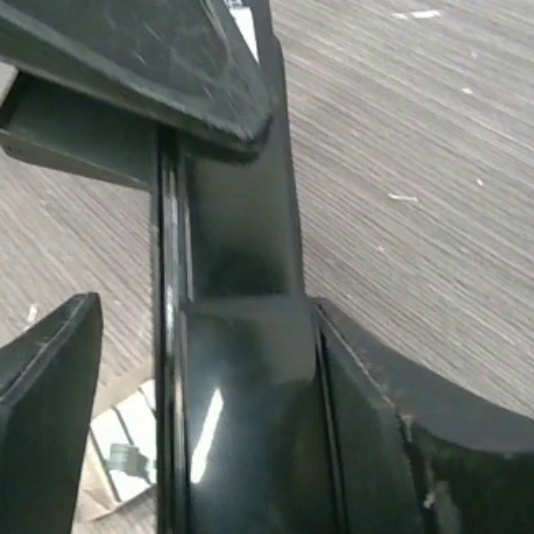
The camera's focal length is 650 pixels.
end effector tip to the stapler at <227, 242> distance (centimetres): 3
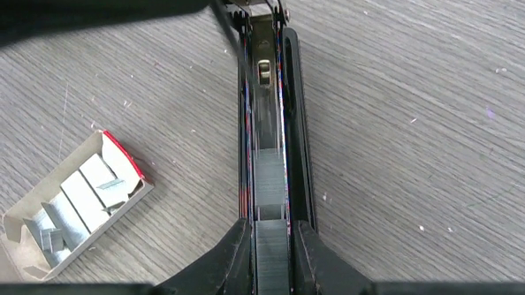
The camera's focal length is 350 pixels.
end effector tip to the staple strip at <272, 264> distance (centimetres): 2
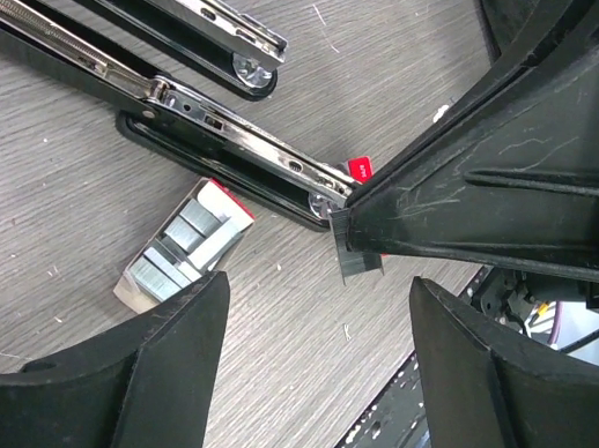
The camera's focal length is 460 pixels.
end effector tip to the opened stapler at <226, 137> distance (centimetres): 12
